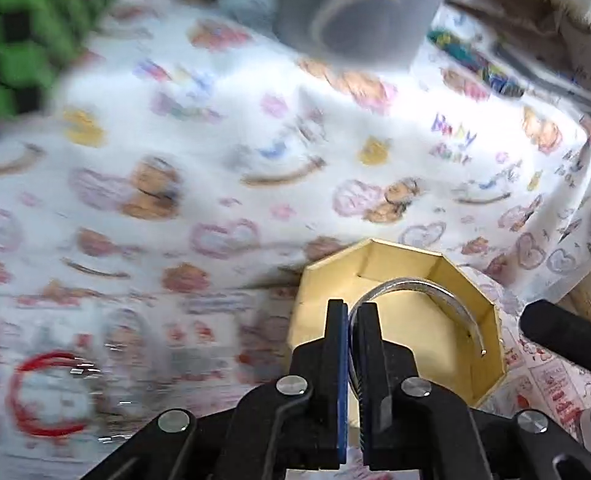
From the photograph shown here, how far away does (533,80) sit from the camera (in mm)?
210

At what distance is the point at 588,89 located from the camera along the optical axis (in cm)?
22.6

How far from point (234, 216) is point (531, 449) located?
0.539ft

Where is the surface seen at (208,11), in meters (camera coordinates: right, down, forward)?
(-0.051, -0.121, 0.173)

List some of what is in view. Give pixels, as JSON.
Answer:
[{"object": "gold octagonal box", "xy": [404, 298]}, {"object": "red bangle", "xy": [47, 394]}, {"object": "silver bangle", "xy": [446, 299]}]

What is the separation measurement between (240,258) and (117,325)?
0.285 ft

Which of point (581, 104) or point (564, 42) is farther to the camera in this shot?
point (564, 42)

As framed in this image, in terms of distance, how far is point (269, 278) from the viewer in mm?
241

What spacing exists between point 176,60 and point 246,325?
15.2 centimetres

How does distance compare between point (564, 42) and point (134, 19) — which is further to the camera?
point (564, 42)

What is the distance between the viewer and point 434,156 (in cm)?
18.2

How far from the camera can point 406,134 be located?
0.544ft

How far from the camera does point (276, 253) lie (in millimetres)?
221

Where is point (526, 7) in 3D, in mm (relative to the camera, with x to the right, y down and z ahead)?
(205, -212, 247)

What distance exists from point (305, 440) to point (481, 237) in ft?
0.797

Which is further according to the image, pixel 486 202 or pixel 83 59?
pixel 486 202

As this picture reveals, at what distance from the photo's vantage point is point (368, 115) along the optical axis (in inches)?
6.14

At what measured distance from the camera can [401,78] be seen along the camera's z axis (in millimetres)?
164
